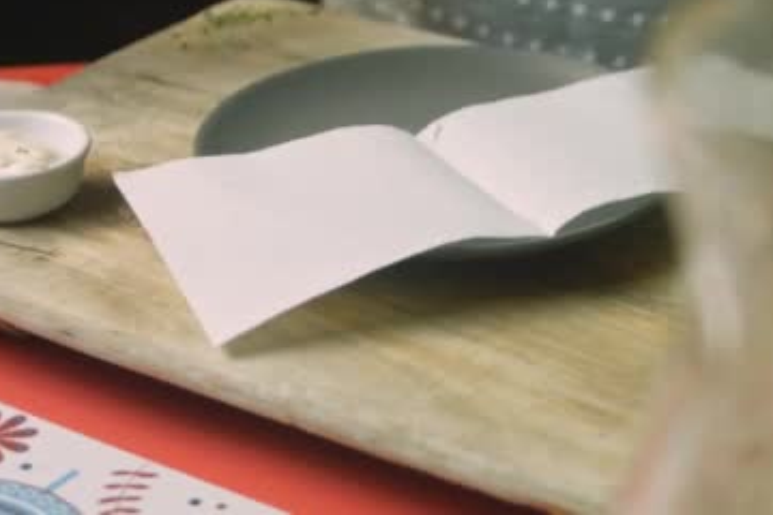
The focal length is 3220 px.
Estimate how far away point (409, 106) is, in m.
1.513
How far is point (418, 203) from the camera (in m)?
1.393
